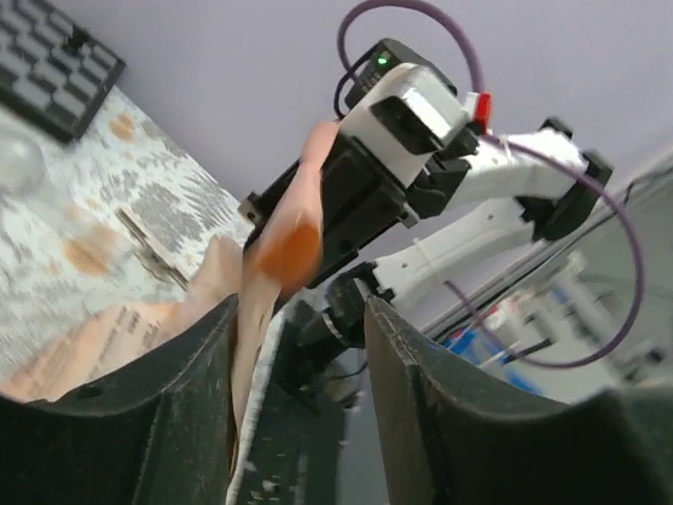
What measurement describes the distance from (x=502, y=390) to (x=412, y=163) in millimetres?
214

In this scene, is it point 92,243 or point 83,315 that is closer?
point 83,315

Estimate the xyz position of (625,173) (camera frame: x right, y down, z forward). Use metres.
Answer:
(0.479, -0.131, 0.804)

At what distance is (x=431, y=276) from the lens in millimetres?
584

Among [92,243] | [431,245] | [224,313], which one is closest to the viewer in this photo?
[224,313]

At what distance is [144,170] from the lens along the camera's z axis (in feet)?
2.10

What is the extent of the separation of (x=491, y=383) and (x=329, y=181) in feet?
0.68

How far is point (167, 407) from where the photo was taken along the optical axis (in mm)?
64

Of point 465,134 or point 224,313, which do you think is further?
point 465,134

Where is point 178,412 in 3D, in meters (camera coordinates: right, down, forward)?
(-0.023, 0.023, 0.067)

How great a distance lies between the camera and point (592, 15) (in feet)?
2.34

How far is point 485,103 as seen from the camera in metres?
0.27

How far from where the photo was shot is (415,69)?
250 mm

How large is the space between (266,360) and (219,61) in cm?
50.2

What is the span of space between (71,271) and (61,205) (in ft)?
0.28

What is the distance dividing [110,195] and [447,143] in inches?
17.29

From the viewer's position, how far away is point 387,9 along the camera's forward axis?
723mm

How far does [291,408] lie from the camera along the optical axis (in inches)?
21.67

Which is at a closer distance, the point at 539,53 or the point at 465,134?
the point at 465,134

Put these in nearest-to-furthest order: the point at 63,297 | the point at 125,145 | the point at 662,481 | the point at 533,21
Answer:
the point at 662,481, the point at 63,297, the point at 125,145, the point at 533,21

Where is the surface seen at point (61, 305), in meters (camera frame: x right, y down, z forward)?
(-0.237, 0.045, 0.393)

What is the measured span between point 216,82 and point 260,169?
0.16 m

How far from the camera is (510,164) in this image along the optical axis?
18.25 inches
